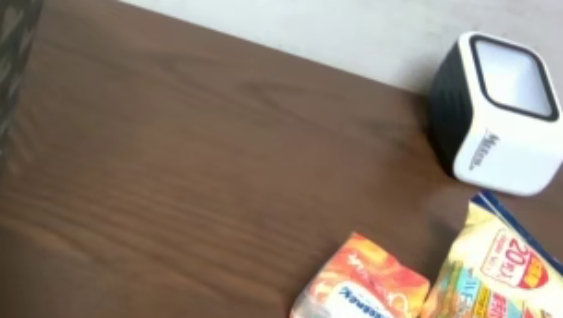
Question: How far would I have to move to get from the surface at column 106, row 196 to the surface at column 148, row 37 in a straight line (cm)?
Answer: Straight line: 23.1 cm.

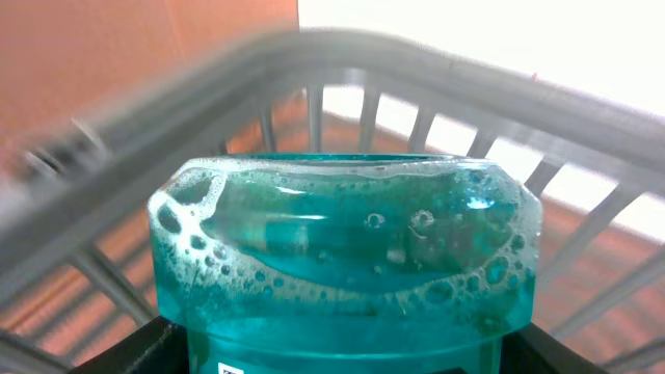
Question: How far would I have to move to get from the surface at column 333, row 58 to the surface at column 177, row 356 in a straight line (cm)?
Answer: Straight line: 18.5 cm.

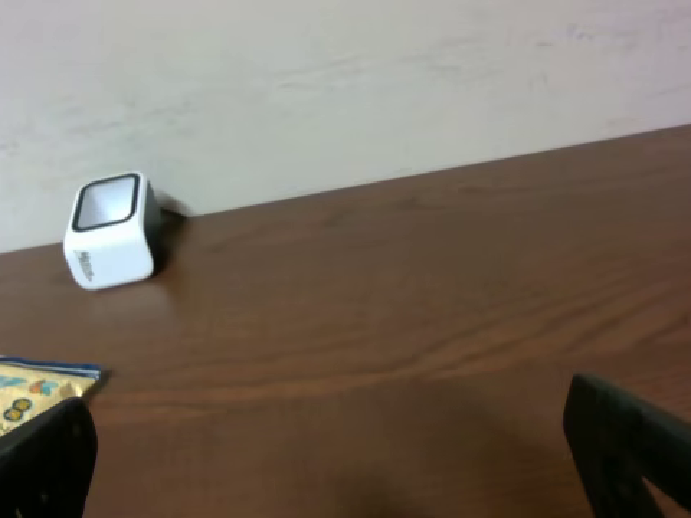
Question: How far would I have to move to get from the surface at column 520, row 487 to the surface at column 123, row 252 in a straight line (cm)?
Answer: Straight line: 40.1 cm.

